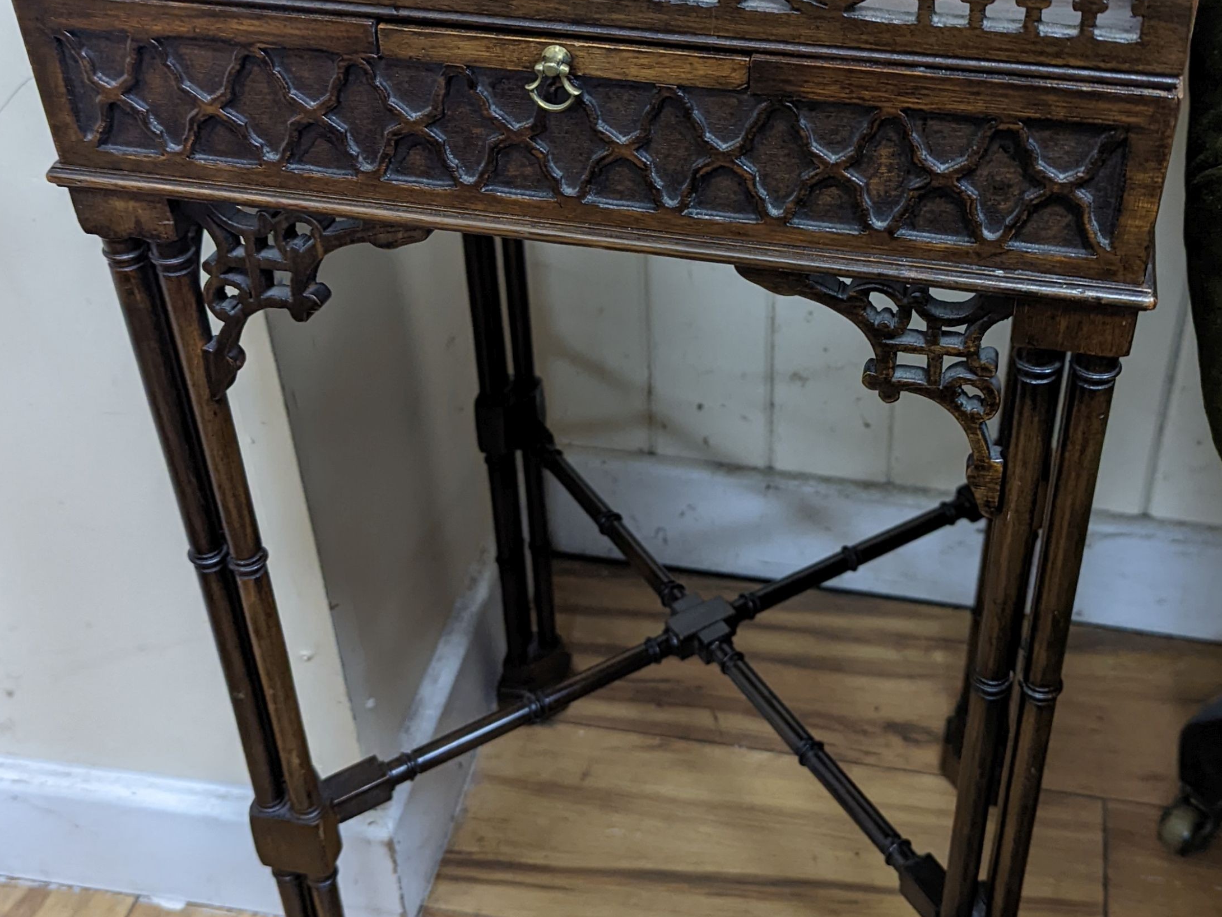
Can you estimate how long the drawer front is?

0.37 metres

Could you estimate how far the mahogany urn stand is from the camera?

0.65 metres

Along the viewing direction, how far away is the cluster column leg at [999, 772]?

0.80 metres

